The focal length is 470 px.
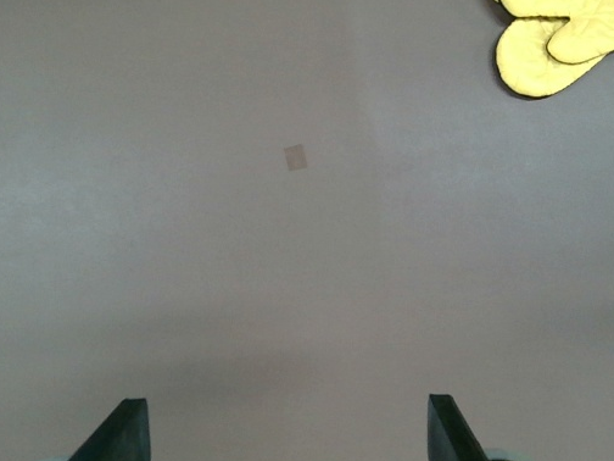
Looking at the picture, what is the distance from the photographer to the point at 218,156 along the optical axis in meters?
0.590

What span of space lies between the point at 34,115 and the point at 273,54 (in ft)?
1.026

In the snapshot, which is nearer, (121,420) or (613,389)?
(121,420)

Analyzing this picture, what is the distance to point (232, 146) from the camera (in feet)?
1.932

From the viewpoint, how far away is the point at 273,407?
0.597 meters

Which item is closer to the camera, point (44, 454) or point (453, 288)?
point (453, 288)

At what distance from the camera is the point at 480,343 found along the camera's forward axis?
22.82 inches

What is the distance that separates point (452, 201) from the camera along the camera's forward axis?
1.888 ft

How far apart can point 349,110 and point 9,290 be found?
1.608 ft

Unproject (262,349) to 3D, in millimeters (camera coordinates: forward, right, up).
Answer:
(595, -55, -149)

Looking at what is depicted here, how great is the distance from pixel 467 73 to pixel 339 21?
17.0 centimetres

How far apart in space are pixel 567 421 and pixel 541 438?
3.8cm

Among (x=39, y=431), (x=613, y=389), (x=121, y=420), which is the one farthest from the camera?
(x=39, y=431)

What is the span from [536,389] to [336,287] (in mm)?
280

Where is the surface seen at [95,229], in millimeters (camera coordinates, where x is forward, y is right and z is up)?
(603, -267, 1)

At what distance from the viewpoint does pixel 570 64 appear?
541 mm

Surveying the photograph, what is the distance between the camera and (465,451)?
0.114 m

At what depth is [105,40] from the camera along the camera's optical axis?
594mm

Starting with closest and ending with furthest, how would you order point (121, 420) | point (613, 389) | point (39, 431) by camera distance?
point (121, 420)
point (613, 389)
point (39, 431)

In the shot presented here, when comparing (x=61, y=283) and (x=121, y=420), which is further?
(x=61, y=283)

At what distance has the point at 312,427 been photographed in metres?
0.595

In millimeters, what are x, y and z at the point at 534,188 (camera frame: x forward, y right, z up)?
(569, 279, 52)

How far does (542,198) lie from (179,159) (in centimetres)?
45.2
